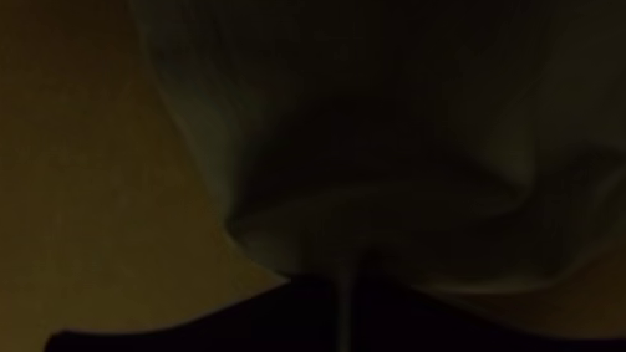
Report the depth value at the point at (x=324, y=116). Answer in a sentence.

Along the camera's viewing axis, the point at (x=324, y=116) is 3.9 in out.

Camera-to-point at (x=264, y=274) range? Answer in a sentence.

The distance from the camera to the point at (x=264, y=274) is 4.9 in.

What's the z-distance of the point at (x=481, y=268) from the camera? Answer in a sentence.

The camera is separated from the point at (x=481, y=268) by 5.0 in.

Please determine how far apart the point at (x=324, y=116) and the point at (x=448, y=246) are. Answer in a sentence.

Going straight from the point at (x=324, y=116) to the point at (x=448, y=246) covers 2.2 in.

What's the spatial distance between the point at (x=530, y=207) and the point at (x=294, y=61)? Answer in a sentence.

As the crow flies, the point at (x=530, y=207) to the point at (x=294, y=61) is 3.3 in.

